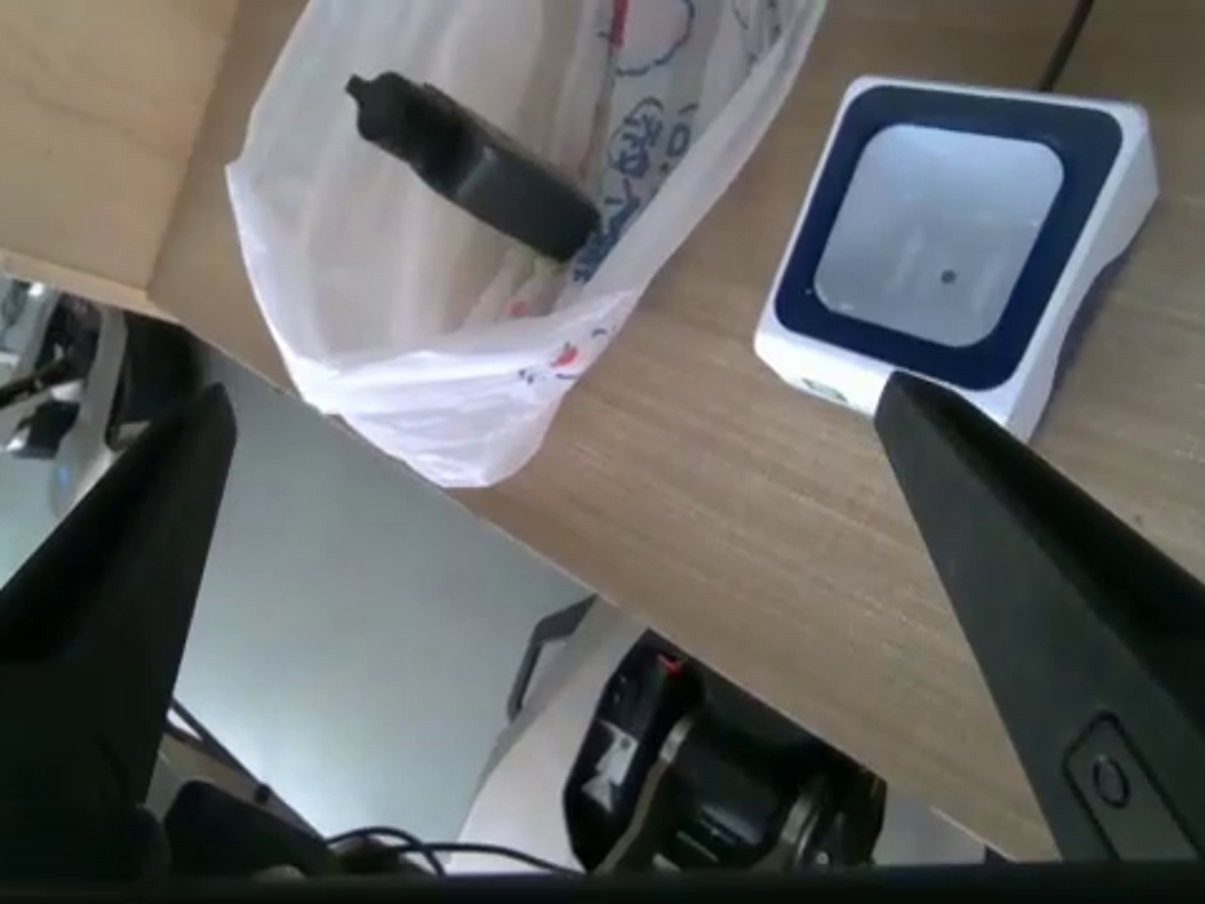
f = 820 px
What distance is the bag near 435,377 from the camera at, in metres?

roughly 0.348 metres

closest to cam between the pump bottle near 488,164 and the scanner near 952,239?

the scanner

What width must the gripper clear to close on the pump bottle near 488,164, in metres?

roughly 0.037 metres

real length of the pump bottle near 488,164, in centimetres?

roughly 14.1 centimetres

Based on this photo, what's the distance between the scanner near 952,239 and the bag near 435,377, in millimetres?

roughly 197 millimetres

